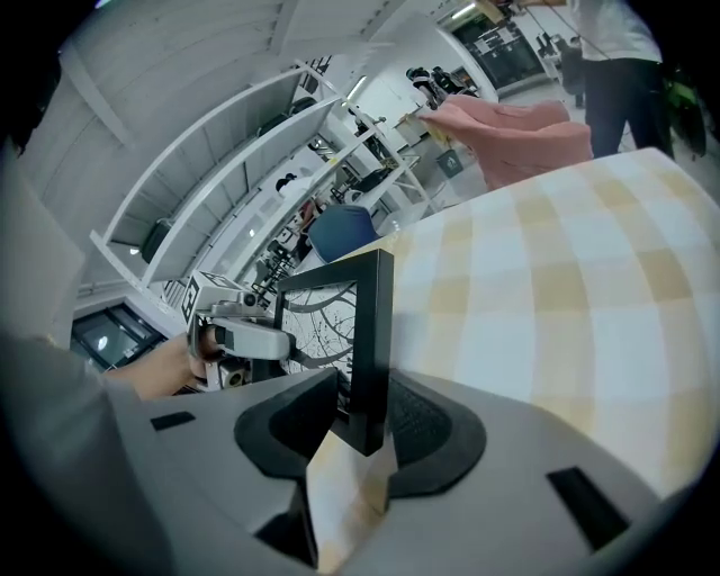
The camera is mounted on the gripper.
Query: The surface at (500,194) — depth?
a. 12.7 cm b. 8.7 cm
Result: a.
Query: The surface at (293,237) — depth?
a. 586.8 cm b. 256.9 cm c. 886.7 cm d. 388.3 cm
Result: a.
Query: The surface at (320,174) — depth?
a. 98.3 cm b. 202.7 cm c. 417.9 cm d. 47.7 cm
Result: a.
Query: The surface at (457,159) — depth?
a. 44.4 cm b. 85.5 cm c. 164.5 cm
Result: c.
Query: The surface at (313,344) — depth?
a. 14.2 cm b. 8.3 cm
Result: a.
